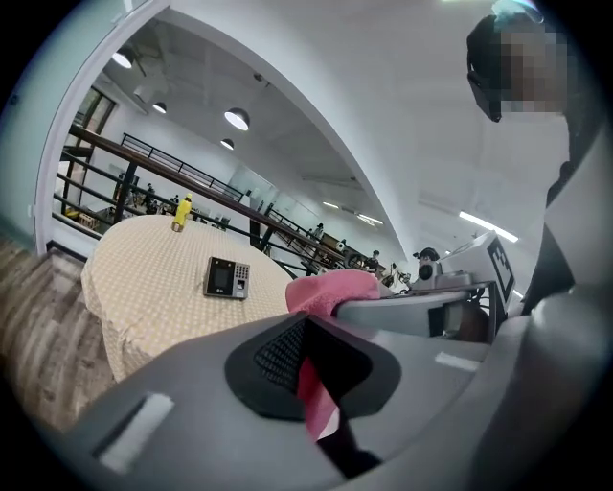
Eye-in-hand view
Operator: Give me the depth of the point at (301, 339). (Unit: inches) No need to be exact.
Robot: 4 in
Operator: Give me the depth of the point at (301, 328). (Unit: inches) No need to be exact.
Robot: 4 in
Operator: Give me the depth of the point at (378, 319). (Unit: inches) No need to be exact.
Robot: 3 in
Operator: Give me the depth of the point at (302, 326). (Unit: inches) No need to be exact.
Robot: 4 in
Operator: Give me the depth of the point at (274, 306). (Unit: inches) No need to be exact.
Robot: 20 in
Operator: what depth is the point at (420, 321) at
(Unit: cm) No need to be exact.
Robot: 6 cm
